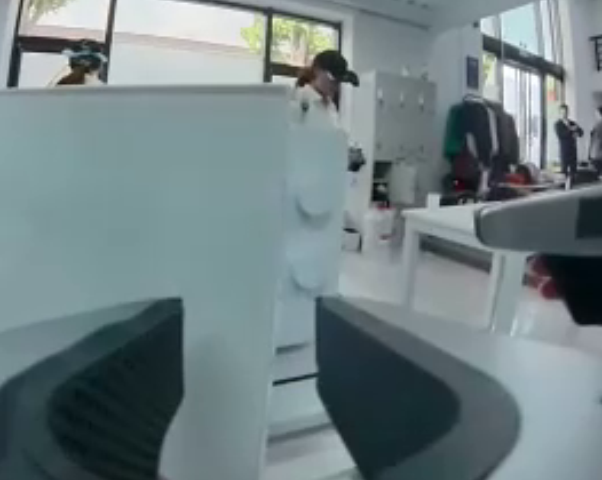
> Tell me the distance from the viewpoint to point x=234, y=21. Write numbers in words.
Two hundred ninety-five centimetres
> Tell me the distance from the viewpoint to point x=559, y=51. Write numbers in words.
Five hundred twenty-two centimetres
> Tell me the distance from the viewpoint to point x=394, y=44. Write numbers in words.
Three hundred sixty-five centimetres
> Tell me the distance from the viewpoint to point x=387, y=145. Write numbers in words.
Three hundred thirty-six centimetres
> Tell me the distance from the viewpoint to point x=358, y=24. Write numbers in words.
Three hundred thirty-six centimetres
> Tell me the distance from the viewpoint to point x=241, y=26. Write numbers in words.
Three hundred centimetres
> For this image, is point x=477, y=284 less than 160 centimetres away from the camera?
No
